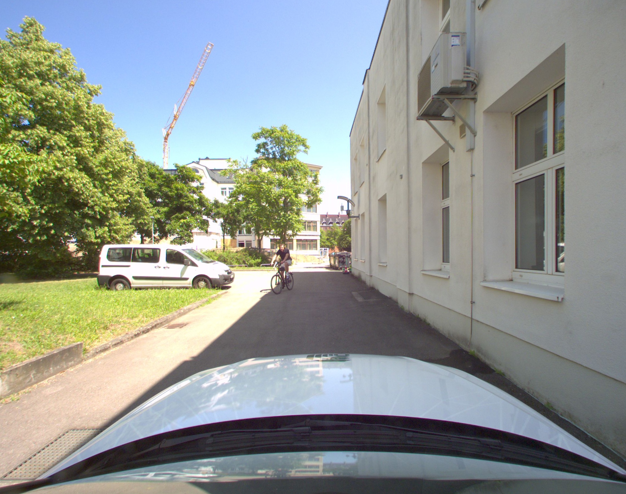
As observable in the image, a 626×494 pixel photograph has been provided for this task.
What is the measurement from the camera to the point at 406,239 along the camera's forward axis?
6.12 metres

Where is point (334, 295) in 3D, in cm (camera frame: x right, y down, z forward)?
(77, 163, 891)

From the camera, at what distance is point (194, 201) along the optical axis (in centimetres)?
2616

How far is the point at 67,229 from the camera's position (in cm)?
1457

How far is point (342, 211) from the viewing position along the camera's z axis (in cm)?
1586

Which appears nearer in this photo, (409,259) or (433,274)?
(433,274)

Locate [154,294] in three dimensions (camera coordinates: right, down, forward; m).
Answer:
(-5.02, 1.50, 8.60)

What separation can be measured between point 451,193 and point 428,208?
1304mm

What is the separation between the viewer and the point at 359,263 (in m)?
13.6

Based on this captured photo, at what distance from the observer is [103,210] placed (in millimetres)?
15919

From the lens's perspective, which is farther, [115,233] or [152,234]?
[152,234]

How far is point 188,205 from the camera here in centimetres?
2574

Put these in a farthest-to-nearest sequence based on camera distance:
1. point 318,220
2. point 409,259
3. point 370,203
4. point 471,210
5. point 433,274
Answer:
1. point 318,220
2. point 370,203
3. point 409,259
4. point 433,274
5. point 471,210

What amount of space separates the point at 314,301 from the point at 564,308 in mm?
6243

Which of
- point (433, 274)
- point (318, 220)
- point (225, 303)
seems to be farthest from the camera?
point (318, 220)

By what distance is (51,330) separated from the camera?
457 cm

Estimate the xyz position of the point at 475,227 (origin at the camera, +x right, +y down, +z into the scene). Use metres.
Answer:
(2.28, -0.27, 3.60)

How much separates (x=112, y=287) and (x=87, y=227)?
8450mm

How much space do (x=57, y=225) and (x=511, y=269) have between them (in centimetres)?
1943

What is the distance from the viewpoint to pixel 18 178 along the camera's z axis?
4835 mm

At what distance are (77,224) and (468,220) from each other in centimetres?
1929

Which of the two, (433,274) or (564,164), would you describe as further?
(433,274)

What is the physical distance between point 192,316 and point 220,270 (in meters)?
4.20
